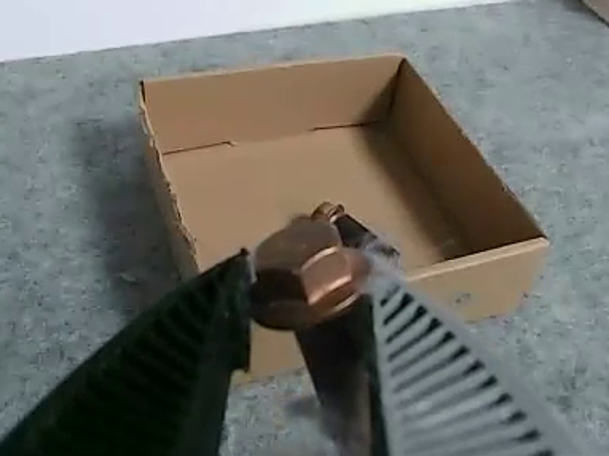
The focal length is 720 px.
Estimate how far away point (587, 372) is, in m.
0.328
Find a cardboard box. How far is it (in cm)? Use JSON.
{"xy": [252, 145], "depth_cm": 41.0}
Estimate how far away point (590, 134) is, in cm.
46.5
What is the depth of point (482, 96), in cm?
48.0
